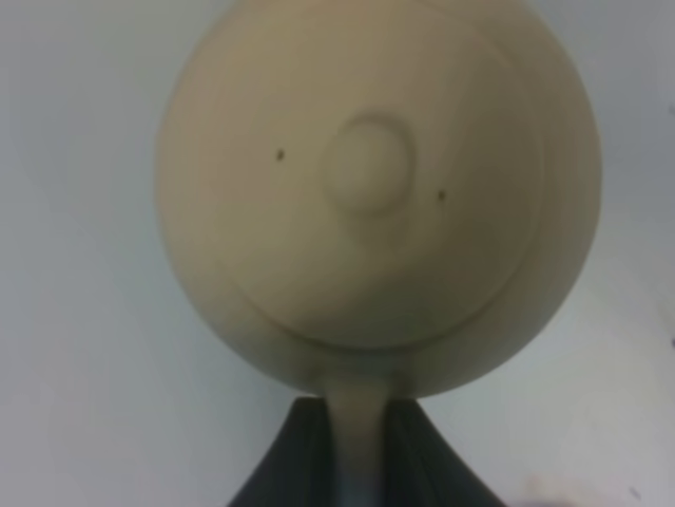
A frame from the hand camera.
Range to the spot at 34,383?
35.2cm
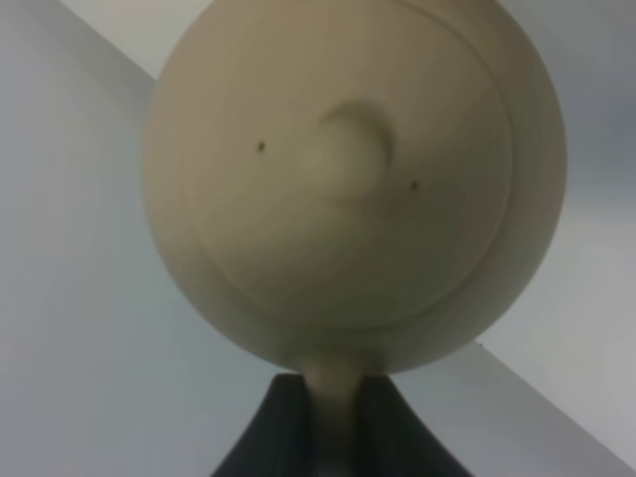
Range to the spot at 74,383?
34.5cm
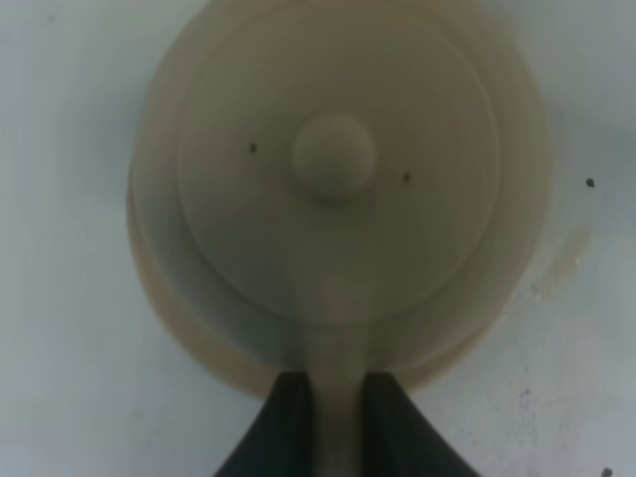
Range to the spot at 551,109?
16.9cm
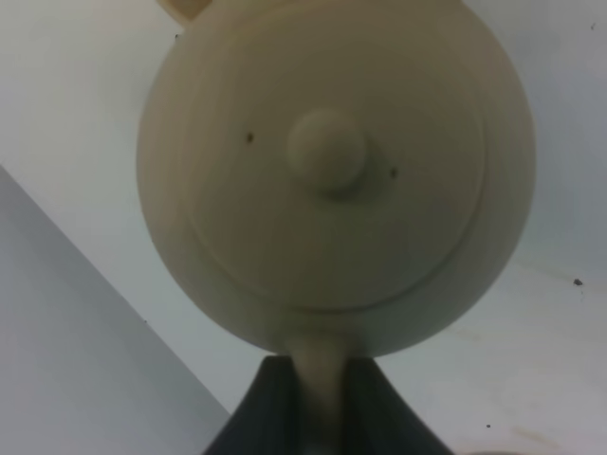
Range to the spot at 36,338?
37.9cm
